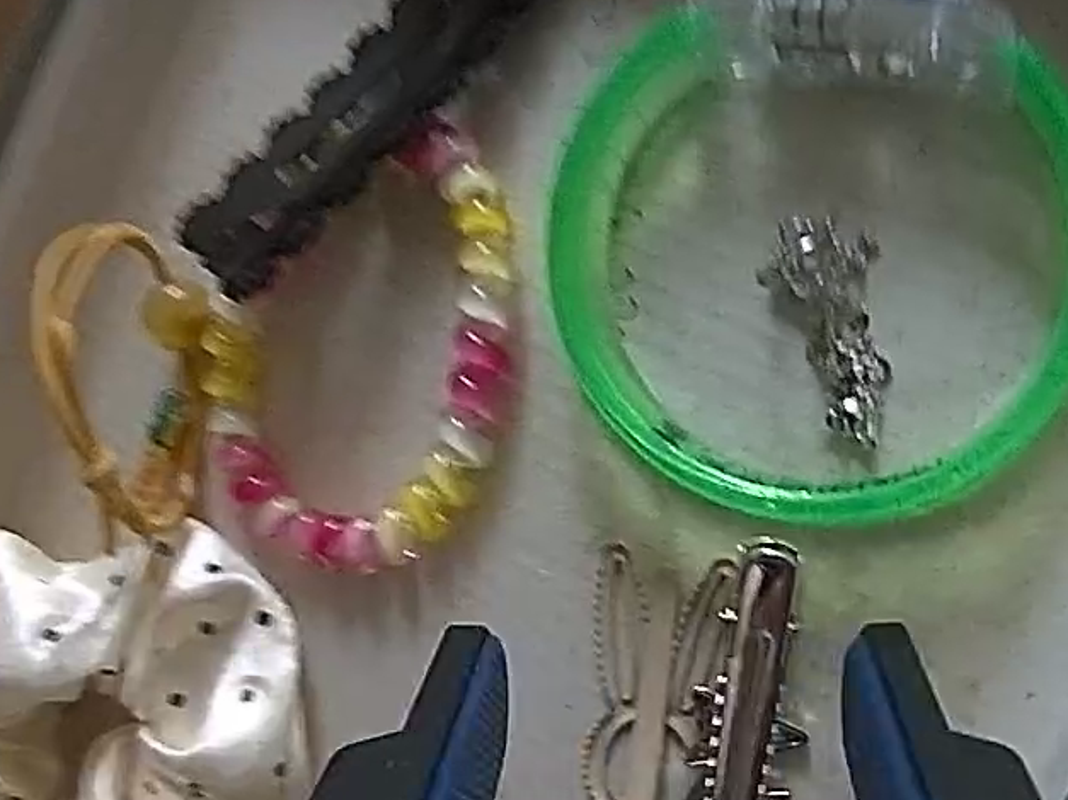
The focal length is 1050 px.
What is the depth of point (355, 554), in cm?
16.0
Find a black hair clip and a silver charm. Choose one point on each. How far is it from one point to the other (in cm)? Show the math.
Black hair clip: pixel (375, 102), depth ≈ 15.6 cm
Silver charm: pixel (826, 324), depth ≈ 14.4 cm
Difference across the image ≈ 7.7 cm
Depth difference = 15.6 - 14.4 = 1.2 cm
Distance = √(difference across the image² + depth difference²) = √(7.7² + 1.2²) = 7.8 cm
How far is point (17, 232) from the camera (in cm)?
18.1
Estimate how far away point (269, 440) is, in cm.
17.5
